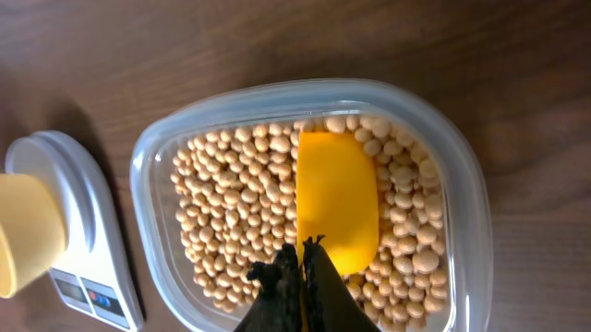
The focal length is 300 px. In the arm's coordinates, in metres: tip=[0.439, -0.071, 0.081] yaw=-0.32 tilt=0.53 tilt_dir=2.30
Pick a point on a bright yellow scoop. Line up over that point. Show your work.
Bright yellow scoop: at (335, 181)
Spot straight below the gripper: (319, 246)
Error right in the picture ≈ 0.004 m
Error up in the picture ≈ 0.024 m
Picture right, in the arm's axes = (cos(yaw), sin(yaw)) = (cos(-0.32), sin(-0.32)) = (0.949, -0.315)
Picture up, in the arm's axes = (-sin(yaw), cos(yaw)) = (0.315, 0.949)
Move = error right · picture right + error up · picture up = 0.004 · (0.949, -0.315) + 0.024 · (0.315, 0.949) = (0.011, 0.022) m
Goal = tip + move = (0.439, -0.071) + (0.011, 0.022) = (0.450, -0.049) m
Distance to move = √(0.011² + 0.022²) = 0.025 m
Lined up before moving (within 0.02 m)? 0.025 ≥ 0.02, so no
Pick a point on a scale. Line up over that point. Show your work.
Scale: at (46, 156)
Spot straight below the gripper: (319, 246)
Error right in the picture ≈ -0.288 m
Error up in the picture ≈ 0.010 m
Picture right, in the arm's axes = (cos(yaw), sin(yaw)) = (cos(-0.32), sin(-0.32)) = (0.949, -0.315)
Picture up, in the arm's axes = (-sin(yaw), cos(yaw)) = (0.315, 0.949)
Move = error right · picture right + error up · picture up = -0.288 · (0.949, -0.315) + 0.010 · (0.315, 0.949) = (-0.270, 0.100) m
Goal = tip + move = (0.439, -0.071) + (-0.270, 0.100) = (0.169, 0.029) m
Distance to move = √((-0.270)² + 0.100²) = 0.288 m
Lined up before moving (within 0.02 m)? 0.288 ≥ 0.02, so no
